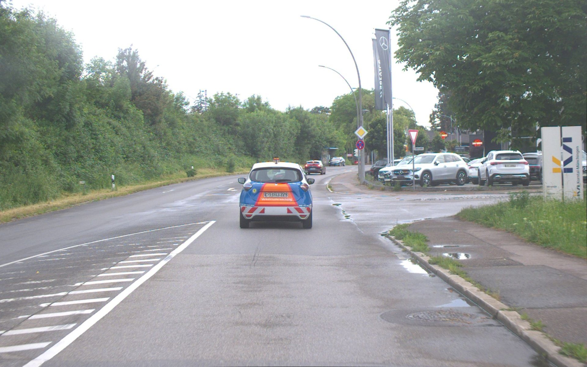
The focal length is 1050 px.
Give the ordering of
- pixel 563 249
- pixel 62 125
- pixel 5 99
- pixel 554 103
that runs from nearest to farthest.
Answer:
pixel 563 249, pixel 554 103, pixel 5 99, pixel 62 125

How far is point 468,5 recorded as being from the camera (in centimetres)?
2648

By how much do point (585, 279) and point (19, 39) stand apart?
1276 inches

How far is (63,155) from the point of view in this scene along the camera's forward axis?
171 feet

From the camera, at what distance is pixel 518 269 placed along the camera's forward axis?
45.5 ft

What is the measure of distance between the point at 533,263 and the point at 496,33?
13.3 metres

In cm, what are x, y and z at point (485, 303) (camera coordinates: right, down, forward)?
(206, 131, 1117)

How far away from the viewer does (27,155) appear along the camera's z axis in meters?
45.6

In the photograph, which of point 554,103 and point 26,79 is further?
point 26,79

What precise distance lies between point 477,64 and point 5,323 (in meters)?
18.5

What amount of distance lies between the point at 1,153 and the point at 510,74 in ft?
80.4

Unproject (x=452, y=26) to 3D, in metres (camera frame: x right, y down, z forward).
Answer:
(3.98, -3.76, 25.80)

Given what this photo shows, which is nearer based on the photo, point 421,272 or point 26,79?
point 421,272

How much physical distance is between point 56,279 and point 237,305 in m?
3.66

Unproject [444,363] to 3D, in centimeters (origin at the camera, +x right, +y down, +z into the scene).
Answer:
(119, 141, 810)

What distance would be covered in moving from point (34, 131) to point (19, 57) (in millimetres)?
3629

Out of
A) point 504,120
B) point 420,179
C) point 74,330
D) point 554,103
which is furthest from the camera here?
point 420,179

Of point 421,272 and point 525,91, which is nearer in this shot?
point 421,272

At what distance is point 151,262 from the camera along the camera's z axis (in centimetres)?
1589

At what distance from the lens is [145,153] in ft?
236

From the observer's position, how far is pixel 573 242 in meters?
16.9

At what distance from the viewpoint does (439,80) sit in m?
30.3

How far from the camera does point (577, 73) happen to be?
25626 millimetres
